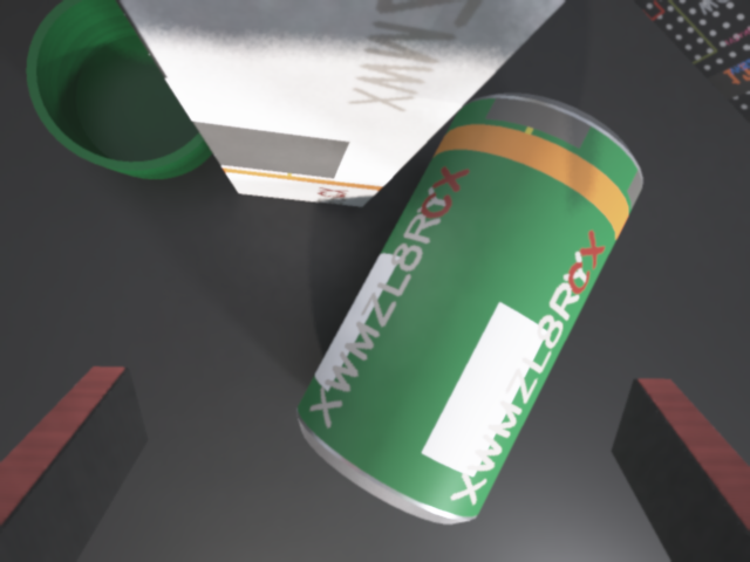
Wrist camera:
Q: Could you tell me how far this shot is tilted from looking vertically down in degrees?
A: approximately 10°
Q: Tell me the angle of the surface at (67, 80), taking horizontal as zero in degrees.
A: approximately 85°
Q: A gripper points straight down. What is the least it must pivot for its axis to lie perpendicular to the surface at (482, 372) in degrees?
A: approximately 1°
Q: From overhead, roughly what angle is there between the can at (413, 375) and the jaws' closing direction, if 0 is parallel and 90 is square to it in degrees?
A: approximately 62°
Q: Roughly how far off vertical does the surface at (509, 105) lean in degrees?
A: approximately 42°
